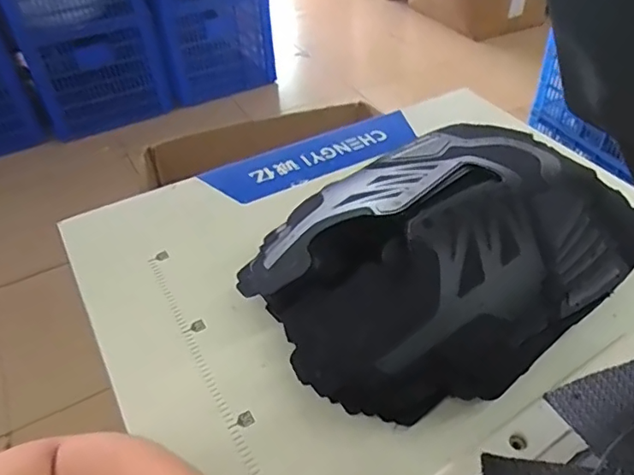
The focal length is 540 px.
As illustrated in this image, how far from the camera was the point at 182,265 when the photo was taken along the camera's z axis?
0.545 meters

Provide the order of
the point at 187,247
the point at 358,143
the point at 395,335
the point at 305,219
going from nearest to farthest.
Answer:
the point at 395,335
the point at 305,219
the point at 187,247
the point at 358,143

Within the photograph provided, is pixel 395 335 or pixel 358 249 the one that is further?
pixel 358 249

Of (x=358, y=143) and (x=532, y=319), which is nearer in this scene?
(x=532, y=319)

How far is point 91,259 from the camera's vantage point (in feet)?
1.848

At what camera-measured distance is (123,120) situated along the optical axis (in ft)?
7.522

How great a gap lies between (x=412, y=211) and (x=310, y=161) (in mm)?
268

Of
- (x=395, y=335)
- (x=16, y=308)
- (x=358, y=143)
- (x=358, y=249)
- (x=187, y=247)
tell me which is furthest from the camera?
(x=16, y=308)

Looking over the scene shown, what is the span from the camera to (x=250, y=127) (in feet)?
3.710

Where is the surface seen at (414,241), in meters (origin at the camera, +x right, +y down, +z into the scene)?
(0.071, 0.003, 0.385)

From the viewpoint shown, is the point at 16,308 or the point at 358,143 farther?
the point at 16,308

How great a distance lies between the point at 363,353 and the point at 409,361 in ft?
0.102

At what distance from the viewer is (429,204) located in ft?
1.346

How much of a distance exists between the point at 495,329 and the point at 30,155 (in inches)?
83.83

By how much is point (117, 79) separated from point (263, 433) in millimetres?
2076

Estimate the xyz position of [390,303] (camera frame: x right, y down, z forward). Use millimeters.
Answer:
(51, 46, 372)

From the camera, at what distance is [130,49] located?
2.151m

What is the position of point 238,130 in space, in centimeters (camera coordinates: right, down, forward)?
(-16.1, -22.1, 112.4)

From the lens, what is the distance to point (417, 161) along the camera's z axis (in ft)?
1.559

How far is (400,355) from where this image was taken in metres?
0.354

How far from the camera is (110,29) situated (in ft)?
6.723

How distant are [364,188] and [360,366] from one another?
0.548 feet

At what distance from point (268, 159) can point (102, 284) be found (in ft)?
0.743
